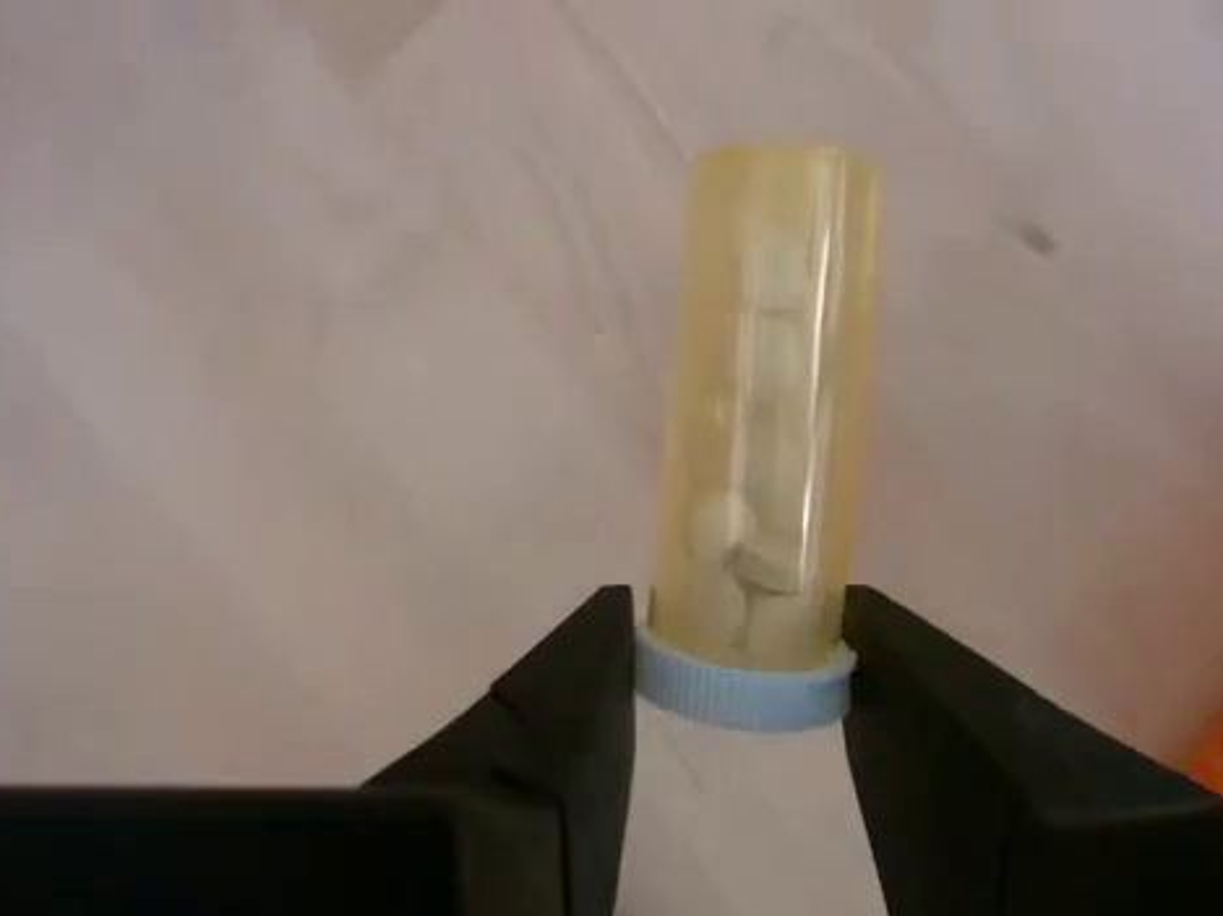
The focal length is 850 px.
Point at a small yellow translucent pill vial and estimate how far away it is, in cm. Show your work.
Location: (767, 533)
Opposite edges: (740, 729), (775, 143)
Span in the image = √((775 - 740)² + (729 - 143)²) = 587 px
Real span ≈ 6.9 cm
Depth = focal length · real span / span in the image = 850 · 6.9 / 587 = 10.0 cm
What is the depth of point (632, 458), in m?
0.18
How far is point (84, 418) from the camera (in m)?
0.19
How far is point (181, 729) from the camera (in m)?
0.20
